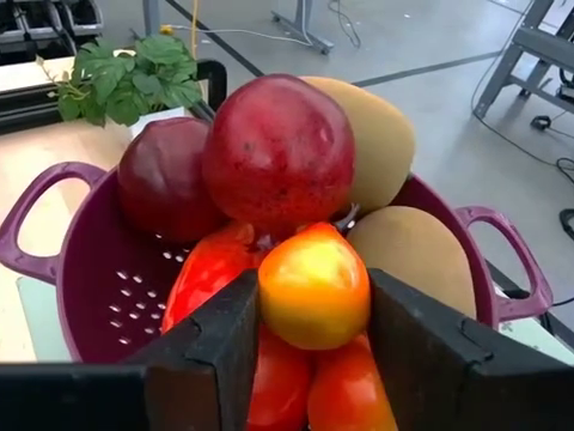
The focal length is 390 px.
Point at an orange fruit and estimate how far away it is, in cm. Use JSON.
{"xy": [313, 289], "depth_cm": 9.0}
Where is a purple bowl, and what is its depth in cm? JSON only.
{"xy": [84, 275], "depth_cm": 12.8}
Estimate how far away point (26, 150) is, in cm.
48.1
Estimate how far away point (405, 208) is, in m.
0.15
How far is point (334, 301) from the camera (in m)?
0.09
